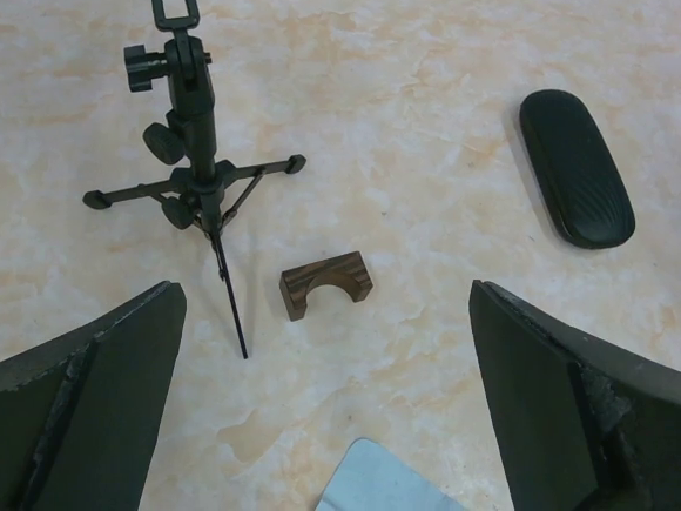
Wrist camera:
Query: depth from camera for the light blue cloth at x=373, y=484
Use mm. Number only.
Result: 332
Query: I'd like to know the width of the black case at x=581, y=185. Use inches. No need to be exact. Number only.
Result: 3
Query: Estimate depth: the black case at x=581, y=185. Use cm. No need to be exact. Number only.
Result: 42
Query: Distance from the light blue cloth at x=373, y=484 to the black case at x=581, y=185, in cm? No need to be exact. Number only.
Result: 29
